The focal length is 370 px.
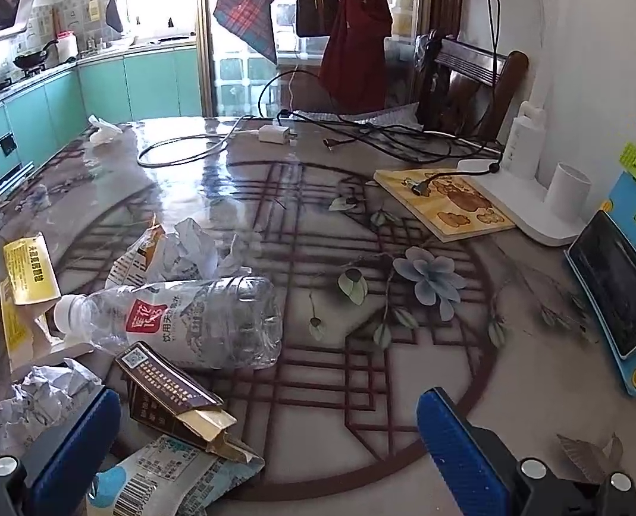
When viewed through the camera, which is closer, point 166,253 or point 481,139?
point 166,253

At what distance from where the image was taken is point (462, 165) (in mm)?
514

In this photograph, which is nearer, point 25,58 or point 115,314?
point 115,314

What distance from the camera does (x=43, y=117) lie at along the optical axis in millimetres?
1835

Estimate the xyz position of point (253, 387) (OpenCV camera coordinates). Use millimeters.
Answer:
(-42, 85, 229)

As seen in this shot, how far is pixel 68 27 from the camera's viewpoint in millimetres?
2240

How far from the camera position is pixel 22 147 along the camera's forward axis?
167.4cm

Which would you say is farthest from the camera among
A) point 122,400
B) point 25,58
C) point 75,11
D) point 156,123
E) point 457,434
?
point 75,11

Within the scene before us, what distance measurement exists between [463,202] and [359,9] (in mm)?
685

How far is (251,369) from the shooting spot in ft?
0.786

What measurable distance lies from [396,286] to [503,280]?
0.122m

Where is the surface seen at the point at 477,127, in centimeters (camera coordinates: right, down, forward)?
(34.5, -28.0, 69.4)

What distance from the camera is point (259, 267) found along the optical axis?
12.68 inches

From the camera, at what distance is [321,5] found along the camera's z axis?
86.0cm

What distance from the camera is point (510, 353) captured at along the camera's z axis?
10.50 inches

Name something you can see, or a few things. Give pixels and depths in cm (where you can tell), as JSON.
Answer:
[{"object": "orange-topped wrapper", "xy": [172, 252], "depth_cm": 25.8}, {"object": "barcode", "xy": [135, 494], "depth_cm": 13.5}, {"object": "clear plastic water bottle", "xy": [184, 317]}, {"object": "flattened brown carton", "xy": [172, 400], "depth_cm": 15.6}]

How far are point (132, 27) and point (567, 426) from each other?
3.456 metres

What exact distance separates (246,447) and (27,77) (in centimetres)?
284.7
